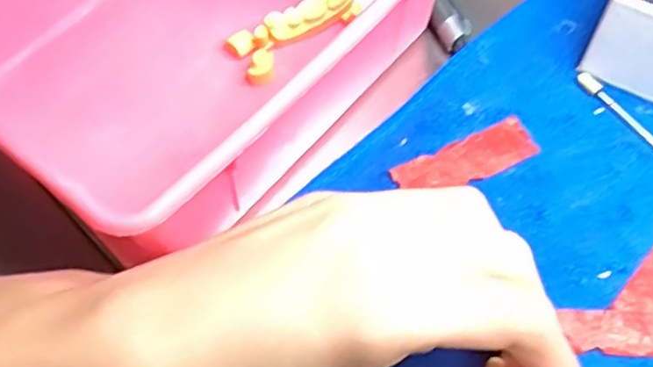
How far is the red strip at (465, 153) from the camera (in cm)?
25.4
